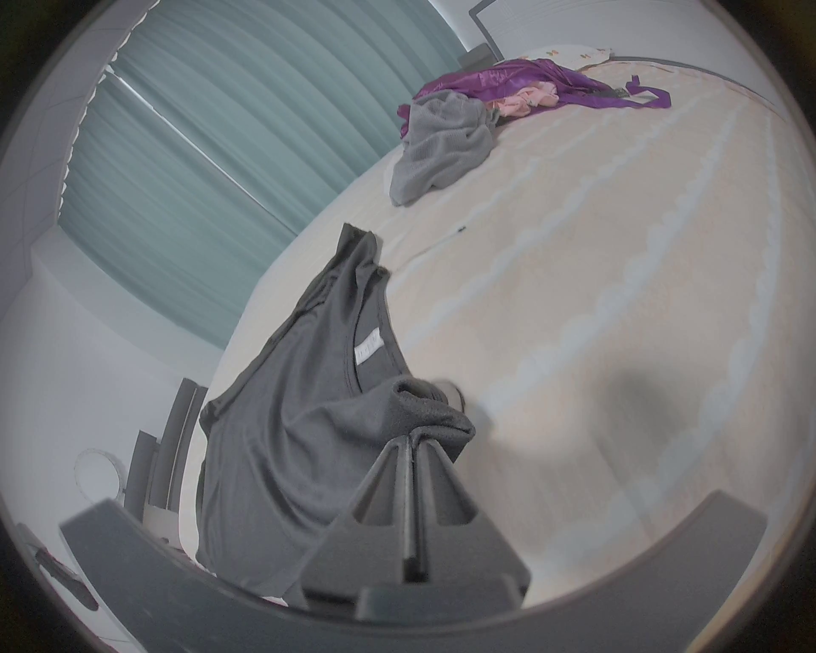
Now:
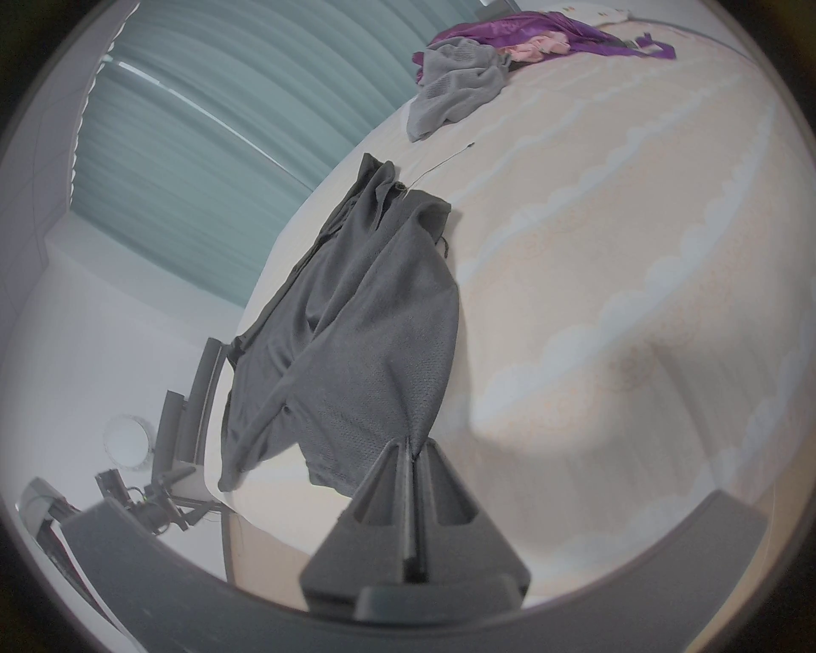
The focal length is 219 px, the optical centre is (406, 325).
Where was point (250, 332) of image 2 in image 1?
[224, 398]
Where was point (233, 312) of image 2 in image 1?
[211, 353]
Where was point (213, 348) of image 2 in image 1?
[188, 390]
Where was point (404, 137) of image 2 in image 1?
[387, 199]
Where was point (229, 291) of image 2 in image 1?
[208, 330]
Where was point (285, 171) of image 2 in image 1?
[269, 215]
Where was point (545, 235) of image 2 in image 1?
[555, 395]
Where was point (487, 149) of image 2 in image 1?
[481, 238]
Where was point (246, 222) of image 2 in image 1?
[228, 263]
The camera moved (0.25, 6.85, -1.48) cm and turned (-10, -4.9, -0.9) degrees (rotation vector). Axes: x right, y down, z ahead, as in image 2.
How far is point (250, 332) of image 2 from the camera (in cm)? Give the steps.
In image 1: (224, 398)
Lens distortion: too large to triangulate
Depth by eye ~ 45.6 cm
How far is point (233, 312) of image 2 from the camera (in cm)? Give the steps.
In image 1: (211, 353)
Lens distortion: too large to triangulate
Depth by eye ~ 206.7 cm
